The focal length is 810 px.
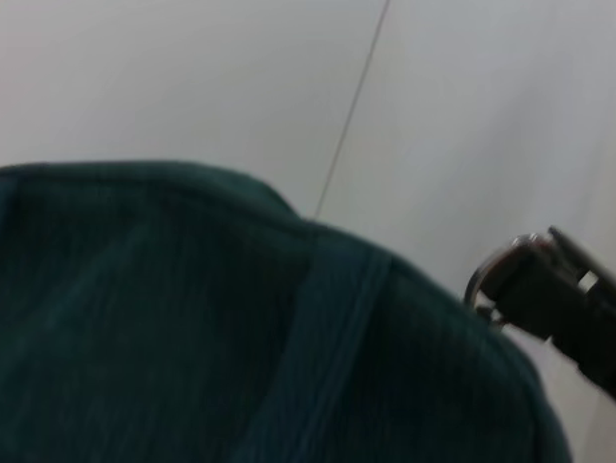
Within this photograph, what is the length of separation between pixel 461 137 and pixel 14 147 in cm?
59.7

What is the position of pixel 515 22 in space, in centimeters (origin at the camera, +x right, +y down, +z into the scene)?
(25.7, -26.1, 101.5)

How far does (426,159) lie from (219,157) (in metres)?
0.339

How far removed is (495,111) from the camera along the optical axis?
1.030 m

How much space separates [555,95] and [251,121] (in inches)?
25.35

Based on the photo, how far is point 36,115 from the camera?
0.513 meters

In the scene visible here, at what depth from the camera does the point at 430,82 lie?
2.915ft

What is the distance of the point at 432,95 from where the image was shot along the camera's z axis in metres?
0.898

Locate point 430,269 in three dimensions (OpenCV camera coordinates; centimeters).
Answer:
(14.9, 4.6, 98.8)

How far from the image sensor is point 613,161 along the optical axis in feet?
4.771

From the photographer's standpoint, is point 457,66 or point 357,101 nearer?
point 357,101

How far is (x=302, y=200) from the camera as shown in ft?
2.477

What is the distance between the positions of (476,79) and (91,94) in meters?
0.558

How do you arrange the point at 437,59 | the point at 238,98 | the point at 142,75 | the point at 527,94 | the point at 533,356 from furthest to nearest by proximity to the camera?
the point at 533,356 → the point at 527,94 → the point at 437,59 → the point at 238,98 → the point at 142,75

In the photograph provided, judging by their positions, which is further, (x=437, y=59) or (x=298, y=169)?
(x=437, y=59)

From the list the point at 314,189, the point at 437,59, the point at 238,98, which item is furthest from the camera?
the point at 437,59

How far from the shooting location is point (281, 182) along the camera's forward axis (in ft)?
2.372

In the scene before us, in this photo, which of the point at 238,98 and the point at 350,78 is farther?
the point at 350,78

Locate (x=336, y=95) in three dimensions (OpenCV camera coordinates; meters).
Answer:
(0.026, -0.127, 0.759)

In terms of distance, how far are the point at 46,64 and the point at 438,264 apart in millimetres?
610

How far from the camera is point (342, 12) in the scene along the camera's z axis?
29.02 inches

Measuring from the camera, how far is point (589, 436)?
1.735 meters

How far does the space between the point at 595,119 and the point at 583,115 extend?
0.062 metres
